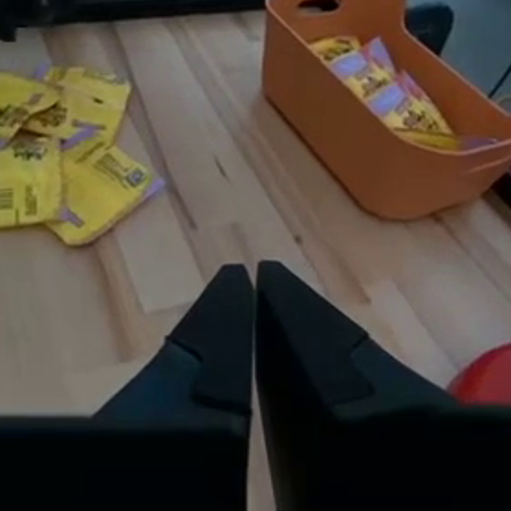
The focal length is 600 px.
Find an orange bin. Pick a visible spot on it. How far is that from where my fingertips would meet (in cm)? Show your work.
Where the fingertips would meet: pixel (236, 285), depth: about 10.9 cm
Orange bin: pixel (407, 180), depth: about 37.7 cm
Forward = object depth - fingertip depth = 37.7 - 10.9 = 26.8 cm
Right of the fingertips: about 13.5 cm
Down from the fingertips: about -2.1 cm
Distance = sqrt(forward^2 + right^2 + down^2) = sqrt(26.8^2 + 13.5^2 + (-2.1)^2) = 30.1 cm
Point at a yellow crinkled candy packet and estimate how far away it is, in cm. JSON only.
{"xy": [110, 182], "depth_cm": 39.0}
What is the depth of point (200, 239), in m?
0.382
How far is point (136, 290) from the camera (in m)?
0.347
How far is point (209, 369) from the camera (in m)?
0.066
